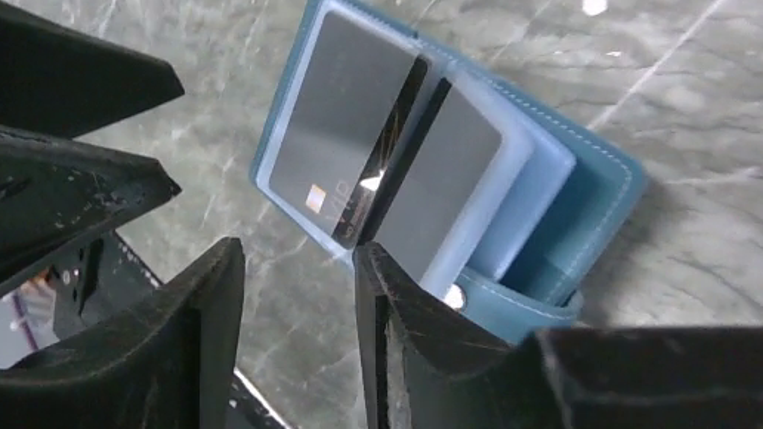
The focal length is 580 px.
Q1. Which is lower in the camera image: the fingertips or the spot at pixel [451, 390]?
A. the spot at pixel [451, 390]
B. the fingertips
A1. A

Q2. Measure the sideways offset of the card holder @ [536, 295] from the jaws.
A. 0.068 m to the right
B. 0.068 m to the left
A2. A

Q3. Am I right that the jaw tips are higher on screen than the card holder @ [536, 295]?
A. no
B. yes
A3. B

